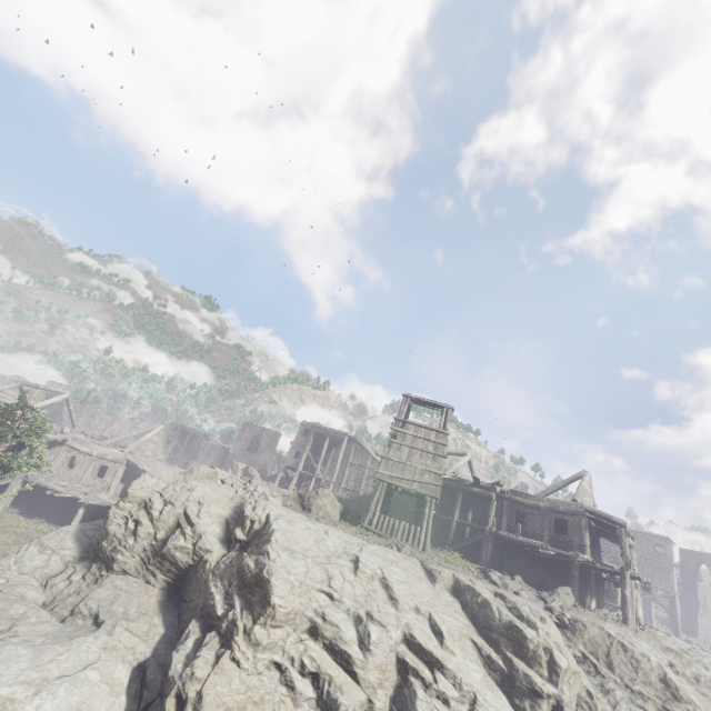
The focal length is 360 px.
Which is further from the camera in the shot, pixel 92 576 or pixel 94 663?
pixel 92 576

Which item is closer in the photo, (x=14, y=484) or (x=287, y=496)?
(x=287, y=496)

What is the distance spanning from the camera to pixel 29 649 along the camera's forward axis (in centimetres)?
938

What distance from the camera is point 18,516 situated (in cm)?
2403

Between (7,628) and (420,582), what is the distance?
1302 centimetres

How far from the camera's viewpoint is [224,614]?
35.1 feet

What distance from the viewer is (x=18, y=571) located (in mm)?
13445

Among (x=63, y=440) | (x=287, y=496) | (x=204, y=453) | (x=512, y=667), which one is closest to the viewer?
(x=512, y=667)

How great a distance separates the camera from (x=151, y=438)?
31.5m

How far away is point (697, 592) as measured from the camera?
159 feet

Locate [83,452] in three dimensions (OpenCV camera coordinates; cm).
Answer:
(-2099, 751, 2747)

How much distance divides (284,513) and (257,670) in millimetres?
5289

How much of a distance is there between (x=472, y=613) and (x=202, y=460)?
50.0m

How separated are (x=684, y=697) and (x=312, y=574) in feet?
41.1

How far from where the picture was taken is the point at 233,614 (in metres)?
10.4

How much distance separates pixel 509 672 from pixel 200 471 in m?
14.1

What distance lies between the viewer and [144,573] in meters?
13.2

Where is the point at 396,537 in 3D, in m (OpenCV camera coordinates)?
(2.16, 9.68, 18.94)

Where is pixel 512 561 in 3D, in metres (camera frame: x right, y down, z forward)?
(10.18, 13.35, 23.03)

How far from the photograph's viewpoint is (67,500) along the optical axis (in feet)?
85.5

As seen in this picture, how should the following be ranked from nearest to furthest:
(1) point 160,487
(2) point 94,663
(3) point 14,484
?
(2) point 94,663
(1) point 160,487
(3) point 14,484

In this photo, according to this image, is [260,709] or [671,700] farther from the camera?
[671,700]

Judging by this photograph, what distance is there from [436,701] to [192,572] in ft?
28.8
